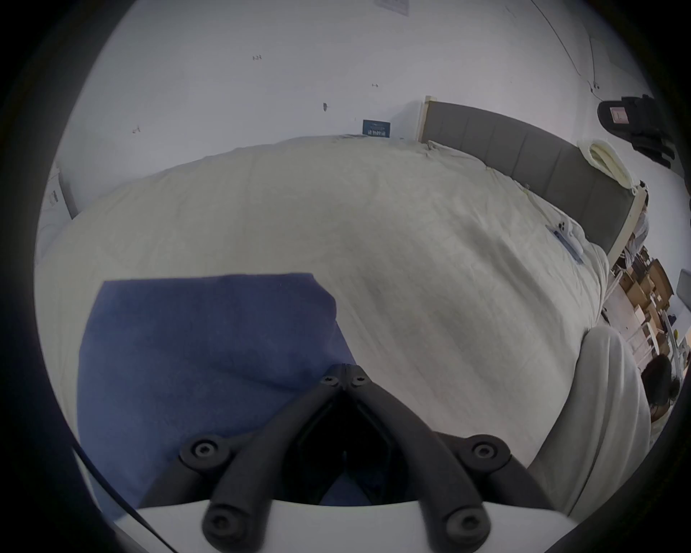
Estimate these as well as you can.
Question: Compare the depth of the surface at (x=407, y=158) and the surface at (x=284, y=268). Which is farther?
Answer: Looks like the surface at (x=407, y=158).

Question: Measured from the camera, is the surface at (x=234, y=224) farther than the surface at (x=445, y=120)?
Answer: no

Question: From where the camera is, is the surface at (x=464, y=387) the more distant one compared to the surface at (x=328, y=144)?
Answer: no

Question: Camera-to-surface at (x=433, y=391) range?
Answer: Somewhere near 0.132 m.

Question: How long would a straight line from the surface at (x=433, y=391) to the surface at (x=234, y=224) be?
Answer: That's roughly 0.296 m.

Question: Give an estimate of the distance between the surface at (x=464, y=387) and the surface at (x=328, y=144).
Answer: They're about 0.849 m apart.

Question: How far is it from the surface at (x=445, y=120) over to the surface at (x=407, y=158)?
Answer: About 0.576 m.

